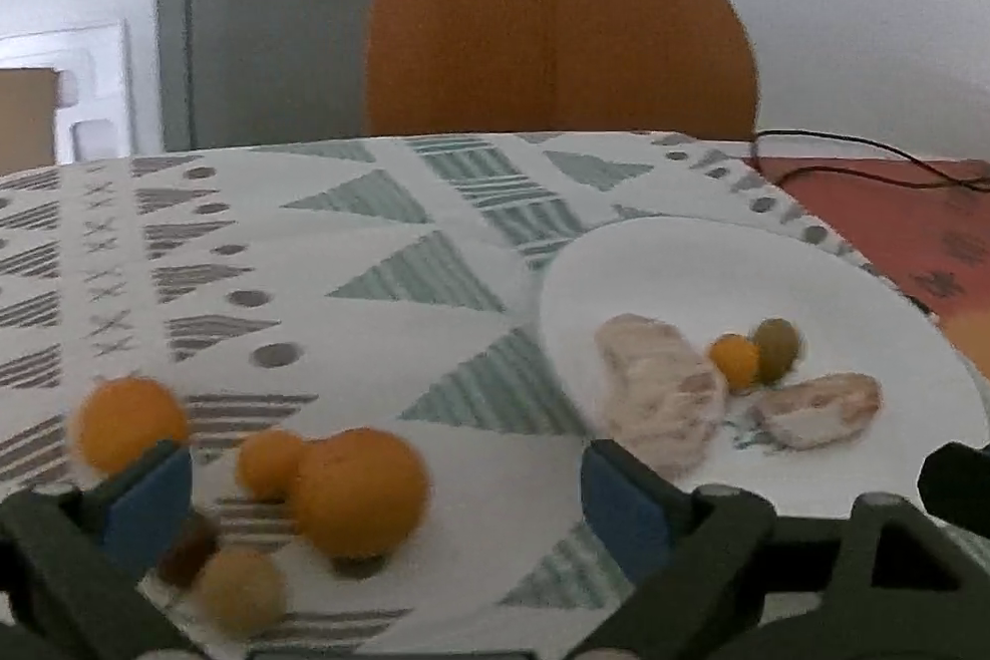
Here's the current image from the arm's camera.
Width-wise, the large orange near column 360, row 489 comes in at 40 mm.
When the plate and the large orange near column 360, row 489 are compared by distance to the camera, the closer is the large orange.
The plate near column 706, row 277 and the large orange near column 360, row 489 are 209 mm apart.
